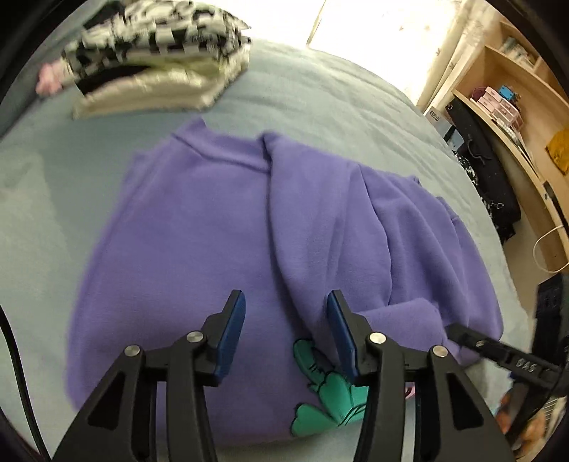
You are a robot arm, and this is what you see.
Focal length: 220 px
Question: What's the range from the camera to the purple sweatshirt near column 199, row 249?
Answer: 16.0 cm

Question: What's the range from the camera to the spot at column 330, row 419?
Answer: 11.2 cm

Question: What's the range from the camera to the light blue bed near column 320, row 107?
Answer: 39.2 cm

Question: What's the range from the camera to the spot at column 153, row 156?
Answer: 19.4 cm

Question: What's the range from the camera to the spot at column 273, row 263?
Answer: 16.9 cm

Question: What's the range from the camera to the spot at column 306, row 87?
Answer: 43.4 cm

